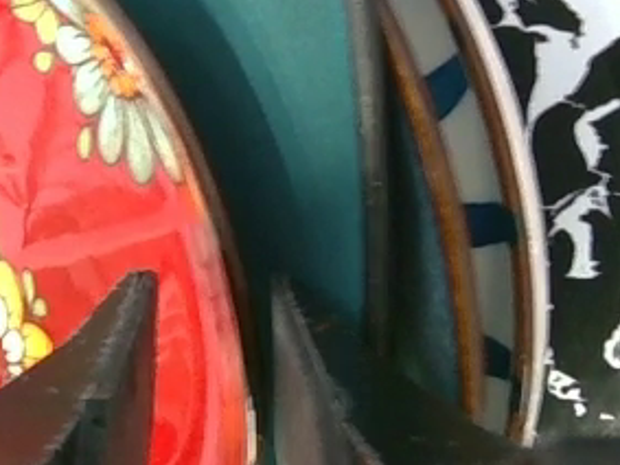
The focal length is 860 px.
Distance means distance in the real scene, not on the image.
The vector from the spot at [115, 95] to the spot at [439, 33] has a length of 6.6 cm.
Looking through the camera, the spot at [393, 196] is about 12.3 cm away.
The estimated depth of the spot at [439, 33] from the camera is 12.9 cm.
